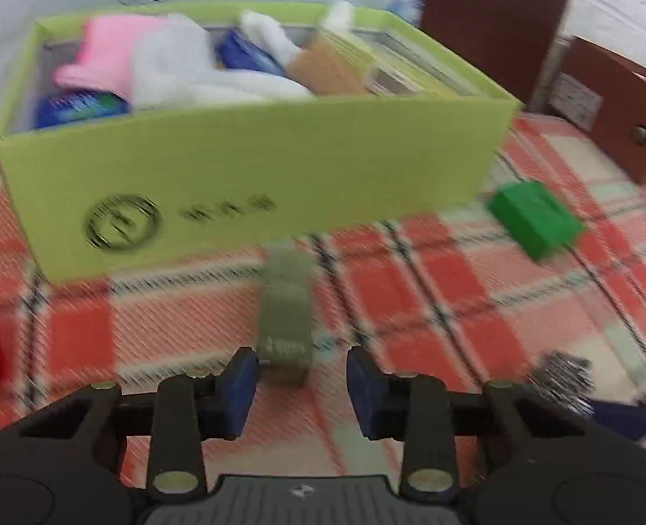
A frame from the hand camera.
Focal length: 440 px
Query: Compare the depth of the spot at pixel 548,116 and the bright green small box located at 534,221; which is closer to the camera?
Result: bright green small box located at 534,221
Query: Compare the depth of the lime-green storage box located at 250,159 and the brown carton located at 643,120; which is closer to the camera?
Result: lime-green storage box
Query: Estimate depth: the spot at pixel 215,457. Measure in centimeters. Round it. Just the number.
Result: 15
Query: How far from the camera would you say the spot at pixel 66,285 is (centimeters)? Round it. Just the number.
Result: 19
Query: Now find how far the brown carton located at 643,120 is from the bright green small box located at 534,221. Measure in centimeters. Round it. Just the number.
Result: 28
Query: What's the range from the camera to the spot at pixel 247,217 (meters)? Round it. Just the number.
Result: 0.21
